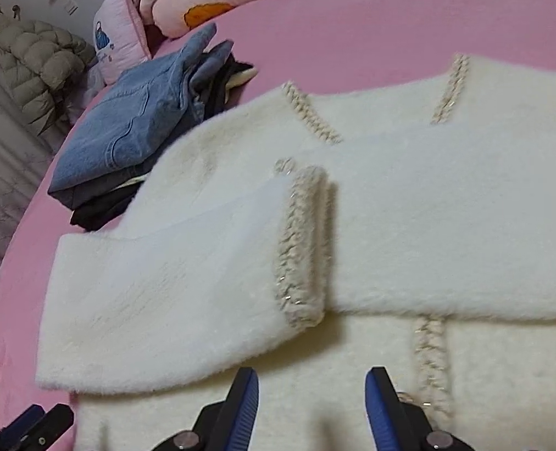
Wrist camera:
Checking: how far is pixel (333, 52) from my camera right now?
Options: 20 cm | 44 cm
44 cm
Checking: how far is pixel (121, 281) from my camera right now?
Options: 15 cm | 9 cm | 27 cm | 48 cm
27 cm
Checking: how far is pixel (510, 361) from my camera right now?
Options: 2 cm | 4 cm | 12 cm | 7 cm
12 cm
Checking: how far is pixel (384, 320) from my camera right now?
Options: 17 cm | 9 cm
17 cm
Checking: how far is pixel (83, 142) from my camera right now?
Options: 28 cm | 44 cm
44 cm
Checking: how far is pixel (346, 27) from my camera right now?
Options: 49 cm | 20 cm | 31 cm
49 cm
